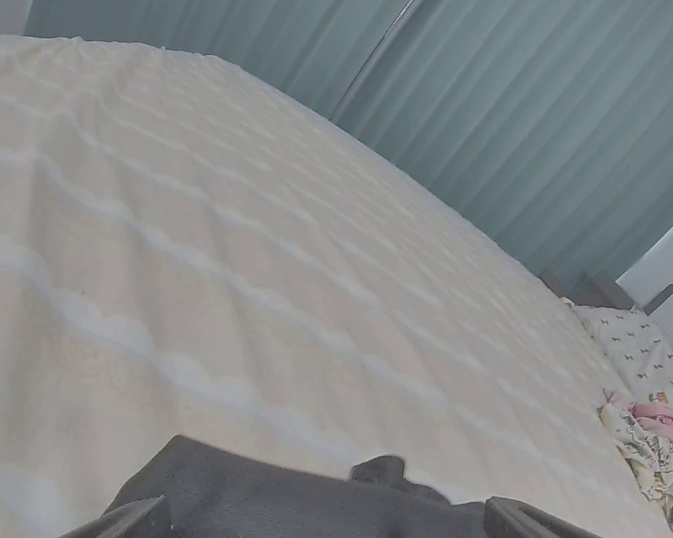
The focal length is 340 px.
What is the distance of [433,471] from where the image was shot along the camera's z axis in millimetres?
173

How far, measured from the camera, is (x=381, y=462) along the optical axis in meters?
0.140

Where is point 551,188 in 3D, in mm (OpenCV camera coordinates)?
(992, -408, 1474)

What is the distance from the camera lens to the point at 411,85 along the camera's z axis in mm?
1351

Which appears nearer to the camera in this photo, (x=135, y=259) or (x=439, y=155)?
(x=135, y=259)

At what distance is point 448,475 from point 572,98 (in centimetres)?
169.5

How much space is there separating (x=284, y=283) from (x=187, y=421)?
12.8 cm

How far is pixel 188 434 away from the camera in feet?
0.377

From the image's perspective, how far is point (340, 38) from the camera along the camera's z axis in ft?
4.263

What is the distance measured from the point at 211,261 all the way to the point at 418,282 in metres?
0.253

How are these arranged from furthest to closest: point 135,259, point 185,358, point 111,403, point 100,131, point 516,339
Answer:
1. point 516,339
2. point 100,131
3. point 135,259
4. point 185,358
5. point 111,403

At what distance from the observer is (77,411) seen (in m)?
0.096

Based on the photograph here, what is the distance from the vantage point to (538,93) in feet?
4.258

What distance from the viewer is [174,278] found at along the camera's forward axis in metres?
0.178

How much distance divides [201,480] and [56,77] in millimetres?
444

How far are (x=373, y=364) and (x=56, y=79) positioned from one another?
0.440 m

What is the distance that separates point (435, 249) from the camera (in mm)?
567

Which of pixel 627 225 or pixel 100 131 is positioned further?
pixel 627 225

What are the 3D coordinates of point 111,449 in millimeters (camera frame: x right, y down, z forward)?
(-78, 59, 93)

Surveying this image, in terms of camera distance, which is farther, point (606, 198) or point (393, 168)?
point (606, 198)

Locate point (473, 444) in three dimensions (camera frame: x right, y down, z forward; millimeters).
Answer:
(100, 122, 217)

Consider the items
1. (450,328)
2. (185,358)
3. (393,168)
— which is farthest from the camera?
(393,168)

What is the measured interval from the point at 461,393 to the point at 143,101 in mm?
466
